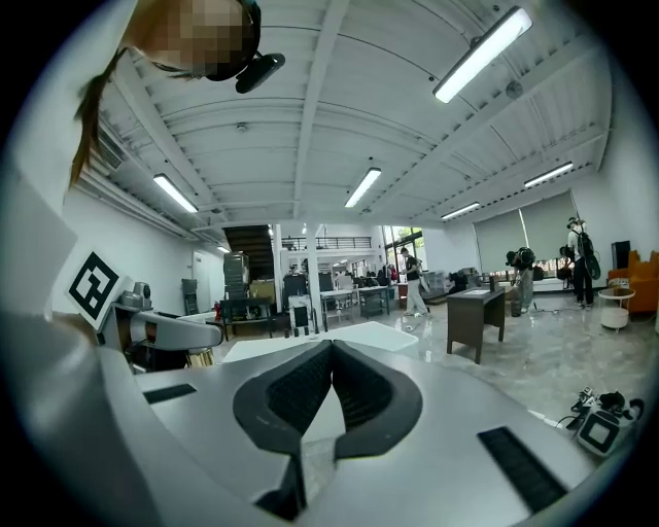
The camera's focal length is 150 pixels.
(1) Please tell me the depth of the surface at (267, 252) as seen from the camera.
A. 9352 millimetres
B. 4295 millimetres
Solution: B
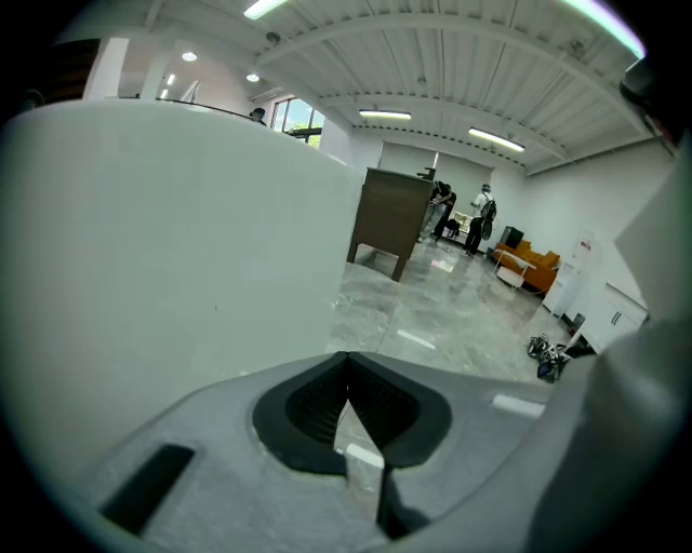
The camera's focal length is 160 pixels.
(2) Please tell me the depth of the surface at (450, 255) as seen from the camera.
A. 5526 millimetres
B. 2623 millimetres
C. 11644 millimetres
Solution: B
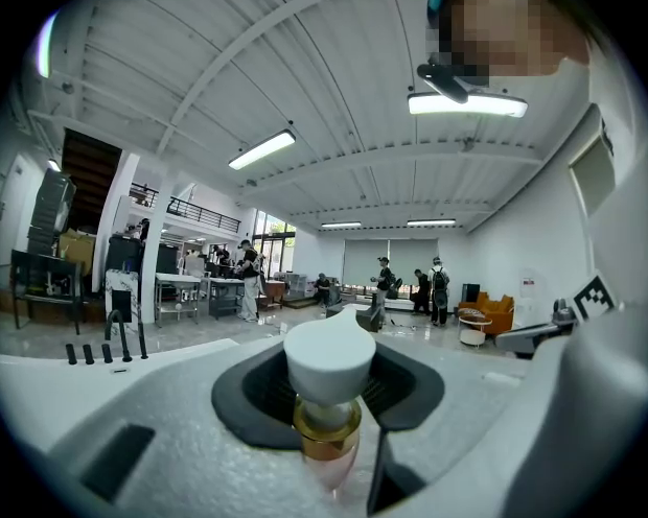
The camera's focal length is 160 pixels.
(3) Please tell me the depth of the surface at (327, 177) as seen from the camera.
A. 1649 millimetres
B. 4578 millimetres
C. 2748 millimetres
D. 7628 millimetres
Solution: C
